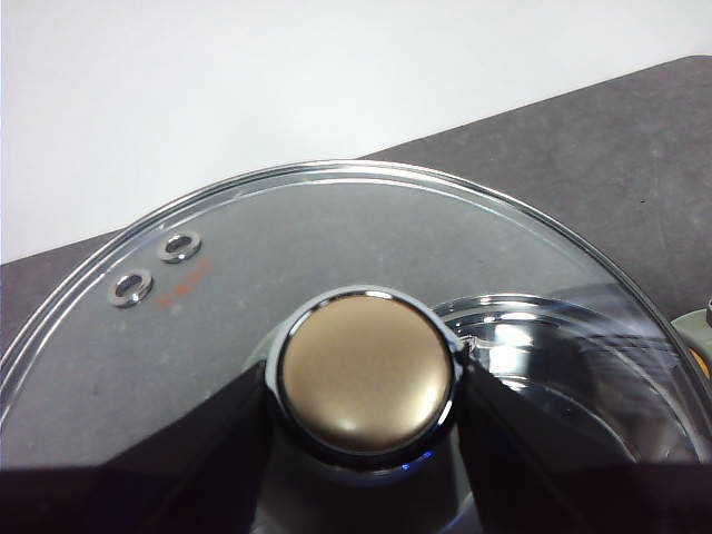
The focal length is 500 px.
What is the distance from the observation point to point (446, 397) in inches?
4.20

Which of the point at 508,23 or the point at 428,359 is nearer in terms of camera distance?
the point at 428,359

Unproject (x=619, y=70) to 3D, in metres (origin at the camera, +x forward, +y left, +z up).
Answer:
(0.890, -0.446, 0.346)

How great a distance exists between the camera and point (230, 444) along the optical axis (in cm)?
9.4

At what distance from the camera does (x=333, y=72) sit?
712 millimetres

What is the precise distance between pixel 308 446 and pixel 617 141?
794 millimetres

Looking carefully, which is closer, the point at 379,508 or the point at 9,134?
the point at 379,508

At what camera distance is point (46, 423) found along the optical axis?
15.2 centimetres

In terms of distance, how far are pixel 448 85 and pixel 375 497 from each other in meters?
0.767

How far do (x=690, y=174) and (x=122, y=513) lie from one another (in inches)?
31.20

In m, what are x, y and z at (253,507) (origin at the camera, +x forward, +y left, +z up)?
(0.109, 0.024, -0.052)

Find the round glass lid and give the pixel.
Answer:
[223,300]

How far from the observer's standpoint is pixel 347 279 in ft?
0.574

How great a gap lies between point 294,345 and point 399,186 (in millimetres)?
106

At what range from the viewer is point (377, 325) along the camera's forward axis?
0.114 metres

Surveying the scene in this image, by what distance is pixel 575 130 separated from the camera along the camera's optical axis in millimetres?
794

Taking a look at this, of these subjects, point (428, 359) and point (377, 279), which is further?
point (377, 279)

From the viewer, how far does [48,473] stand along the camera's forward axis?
5.8 cm
